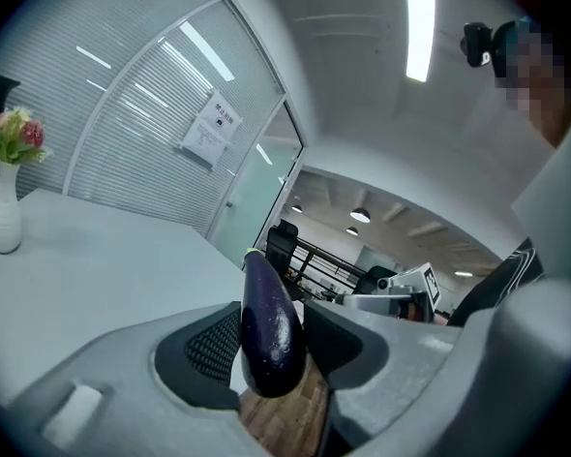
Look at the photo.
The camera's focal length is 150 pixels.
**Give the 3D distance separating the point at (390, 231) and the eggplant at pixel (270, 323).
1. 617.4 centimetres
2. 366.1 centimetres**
1

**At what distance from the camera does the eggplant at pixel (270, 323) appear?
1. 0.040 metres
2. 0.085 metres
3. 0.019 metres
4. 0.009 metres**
2

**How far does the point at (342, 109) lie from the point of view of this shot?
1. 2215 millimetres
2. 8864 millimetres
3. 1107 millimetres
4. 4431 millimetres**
1

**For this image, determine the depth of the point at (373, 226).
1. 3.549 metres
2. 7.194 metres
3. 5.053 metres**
3

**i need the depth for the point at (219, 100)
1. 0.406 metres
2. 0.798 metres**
2

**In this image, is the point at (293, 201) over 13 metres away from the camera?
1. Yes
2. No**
2

